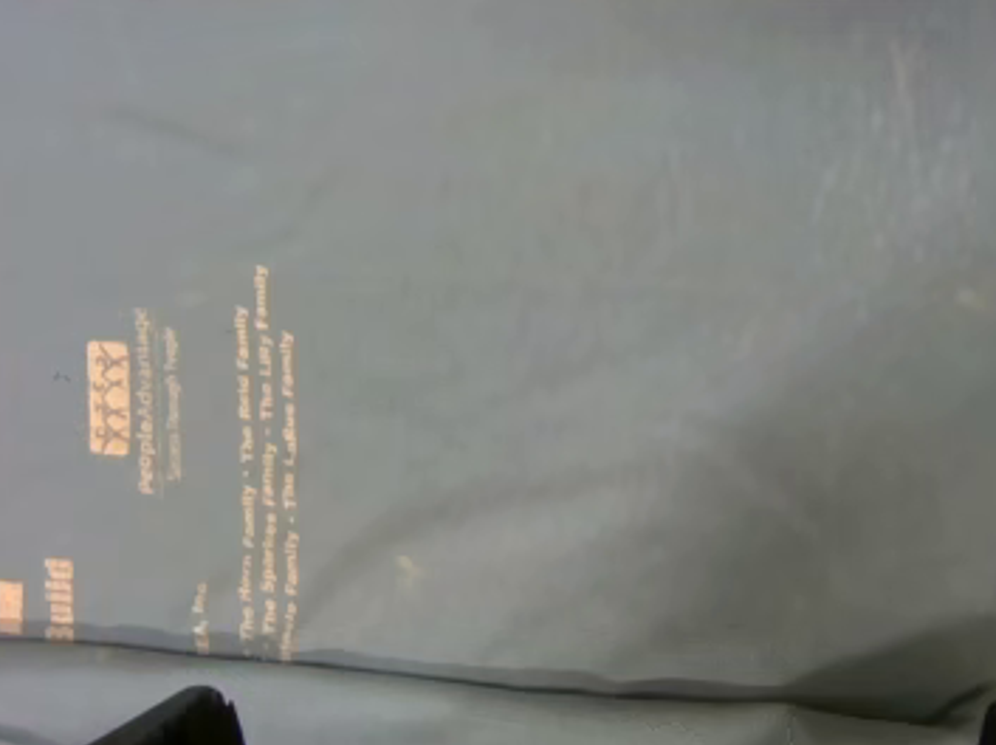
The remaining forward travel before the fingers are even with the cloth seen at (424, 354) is 207 millimeters.
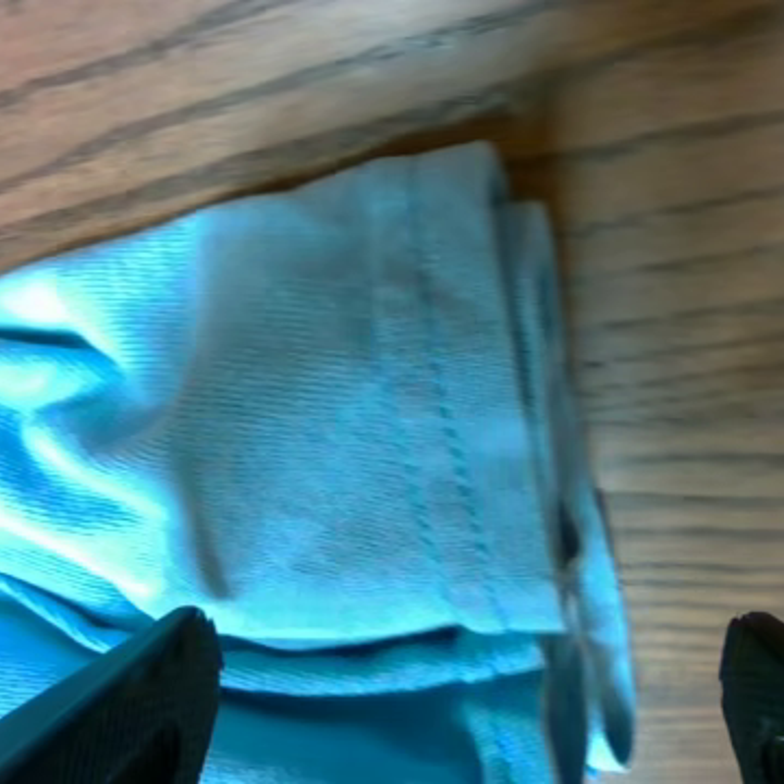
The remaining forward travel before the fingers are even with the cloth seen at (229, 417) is 20 millimeters.
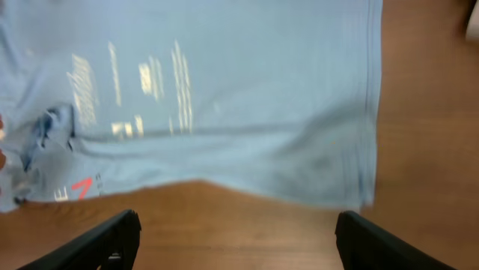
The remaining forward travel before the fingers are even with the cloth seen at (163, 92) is 291 millimeters.
